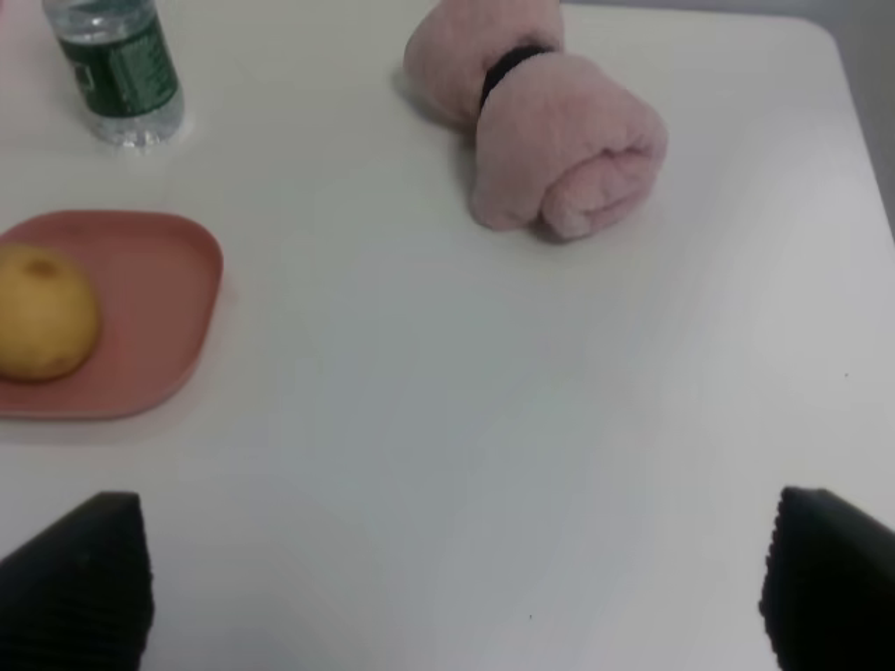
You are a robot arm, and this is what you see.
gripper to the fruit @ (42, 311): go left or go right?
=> left
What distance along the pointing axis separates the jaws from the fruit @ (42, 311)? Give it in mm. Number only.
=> 289
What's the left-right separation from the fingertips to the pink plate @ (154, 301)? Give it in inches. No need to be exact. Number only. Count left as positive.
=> 6
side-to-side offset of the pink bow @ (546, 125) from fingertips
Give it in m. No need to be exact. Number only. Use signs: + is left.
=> -0.06
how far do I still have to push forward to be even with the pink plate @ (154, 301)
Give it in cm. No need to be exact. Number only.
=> 35
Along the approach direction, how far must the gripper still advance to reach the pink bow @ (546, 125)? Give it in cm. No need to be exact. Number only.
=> 37
